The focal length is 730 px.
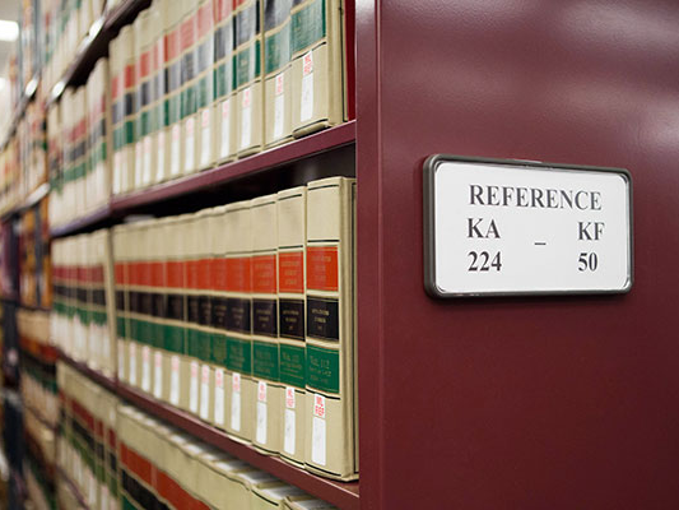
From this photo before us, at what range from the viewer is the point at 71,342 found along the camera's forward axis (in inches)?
87.6

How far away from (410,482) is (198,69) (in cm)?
82

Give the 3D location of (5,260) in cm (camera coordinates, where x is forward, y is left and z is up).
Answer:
(405, 186, -3)

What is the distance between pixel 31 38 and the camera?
2985 millimetres

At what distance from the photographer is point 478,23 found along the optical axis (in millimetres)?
770

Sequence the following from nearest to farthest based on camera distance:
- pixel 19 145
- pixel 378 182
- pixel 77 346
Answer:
1. pixel 378 182
2. pixel 77 346
3. pixel 19 145

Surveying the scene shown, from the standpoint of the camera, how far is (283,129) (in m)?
0.97

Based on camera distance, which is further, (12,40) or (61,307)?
(12,40)

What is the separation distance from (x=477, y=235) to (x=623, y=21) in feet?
1.14

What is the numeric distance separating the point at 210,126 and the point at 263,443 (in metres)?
0.52

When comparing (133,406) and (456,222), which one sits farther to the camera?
(133,406)

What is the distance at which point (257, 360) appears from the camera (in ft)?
3.42

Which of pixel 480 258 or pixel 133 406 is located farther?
pixel 133 406

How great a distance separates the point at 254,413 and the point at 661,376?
1.78 feet

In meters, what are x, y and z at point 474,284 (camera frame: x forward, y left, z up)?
(0.75, -0.14, -0.03)

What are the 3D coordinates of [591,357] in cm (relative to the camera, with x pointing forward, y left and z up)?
(83, -29, -12)

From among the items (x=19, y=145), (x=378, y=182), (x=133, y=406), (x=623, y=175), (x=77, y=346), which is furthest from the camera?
(x=19, y=145)

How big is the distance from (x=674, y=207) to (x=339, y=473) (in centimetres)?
52

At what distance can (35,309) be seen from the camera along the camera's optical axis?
312 cm

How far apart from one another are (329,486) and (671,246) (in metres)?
0.51

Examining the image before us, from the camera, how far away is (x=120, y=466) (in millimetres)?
1671

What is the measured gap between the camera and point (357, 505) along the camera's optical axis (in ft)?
2.54

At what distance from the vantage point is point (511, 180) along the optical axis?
2.53 feet
